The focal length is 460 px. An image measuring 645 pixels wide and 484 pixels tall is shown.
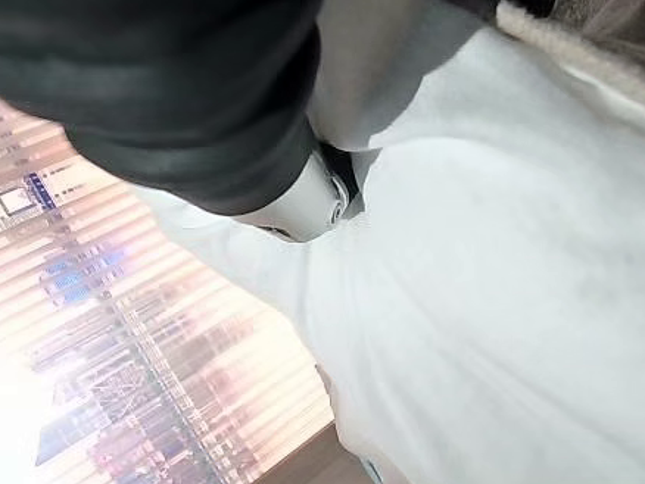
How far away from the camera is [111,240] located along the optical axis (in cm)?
135.2

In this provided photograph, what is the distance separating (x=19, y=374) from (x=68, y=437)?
20.8cm

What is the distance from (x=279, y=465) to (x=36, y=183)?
1.051 m

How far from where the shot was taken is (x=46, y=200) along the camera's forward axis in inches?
51.04

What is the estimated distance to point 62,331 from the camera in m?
1.291

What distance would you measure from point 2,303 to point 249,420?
0.736 m

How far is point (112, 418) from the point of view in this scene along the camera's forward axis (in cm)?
132.1

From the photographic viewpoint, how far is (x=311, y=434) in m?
1.506

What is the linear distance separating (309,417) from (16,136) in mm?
1161

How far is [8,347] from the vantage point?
1240mm

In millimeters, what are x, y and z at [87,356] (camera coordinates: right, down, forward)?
(-636, 312, 1310)

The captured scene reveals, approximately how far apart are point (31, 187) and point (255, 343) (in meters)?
0.751

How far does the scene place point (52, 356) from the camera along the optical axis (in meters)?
1.277

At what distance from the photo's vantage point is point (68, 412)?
4.206 feet

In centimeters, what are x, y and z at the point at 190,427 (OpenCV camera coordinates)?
(-38.2, 54.0, 138.7)

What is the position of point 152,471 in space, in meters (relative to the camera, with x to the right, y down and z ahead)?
(-0.474, 0.643, 1.341)

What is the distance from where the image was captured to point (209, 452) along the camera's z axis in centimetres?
139.7
